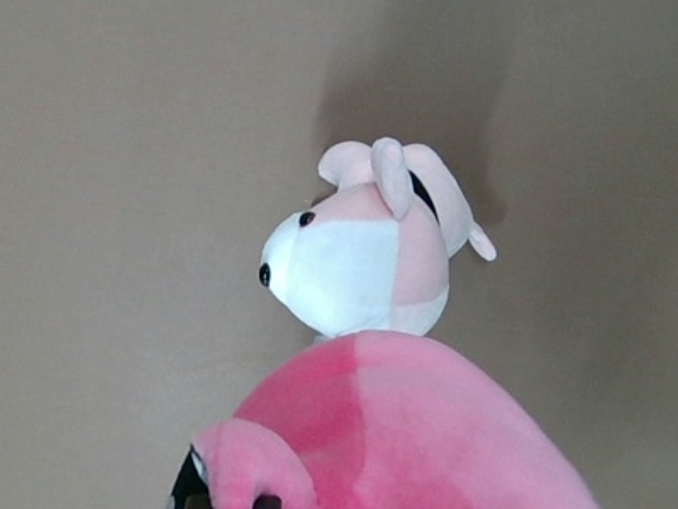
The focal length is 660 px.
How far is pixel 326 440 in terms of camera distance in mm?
176

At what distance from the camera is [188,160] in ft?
1.669

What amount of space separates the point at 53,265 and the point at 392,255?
0.320 m

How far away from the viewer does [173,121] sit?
49.6 centimetres

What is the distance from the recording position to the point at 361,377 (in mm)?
187

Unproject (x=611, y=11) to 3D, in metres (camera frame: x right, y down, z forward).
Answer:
(0.182, -0.164, 0.469)

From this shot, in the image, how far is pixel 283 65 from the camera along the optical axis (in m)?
0.481

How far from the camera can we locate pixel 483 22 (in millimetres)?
471

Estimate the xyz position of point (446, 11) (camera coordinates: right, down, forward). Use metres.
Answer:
(0.073, -0.167, 0.468)

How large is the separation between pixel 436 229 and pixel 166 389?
32.1cm

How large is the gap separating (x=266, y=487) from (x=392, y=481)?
38mm

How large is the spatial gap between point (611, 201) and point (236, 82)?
11.76 inches

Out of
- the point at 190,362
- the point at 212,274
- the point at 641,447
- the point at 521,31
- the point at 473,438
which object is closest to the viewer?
the point at 473,438

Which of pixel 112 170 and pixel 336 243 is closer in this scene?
pixel 336 243

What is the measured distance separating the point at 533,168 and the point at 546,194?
2.4 centimetres

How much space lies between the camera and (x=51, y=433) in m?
0.619

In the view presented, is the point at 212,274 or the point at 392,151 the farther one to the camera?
the point at 212,274

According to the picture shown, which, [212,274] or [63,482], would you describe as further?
[63,482]

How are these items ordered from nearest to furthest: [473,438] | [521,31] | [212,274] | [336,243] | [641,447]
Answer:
[473,438], [336,243], [521,31], [212,274], [641,447]

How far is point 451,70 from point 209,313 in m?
0.277

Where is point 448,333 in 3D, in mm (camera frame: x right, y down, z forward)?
(93, 68, 573)

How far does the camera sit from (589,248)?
0.542 m

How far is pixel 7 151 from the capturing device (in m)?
0.504
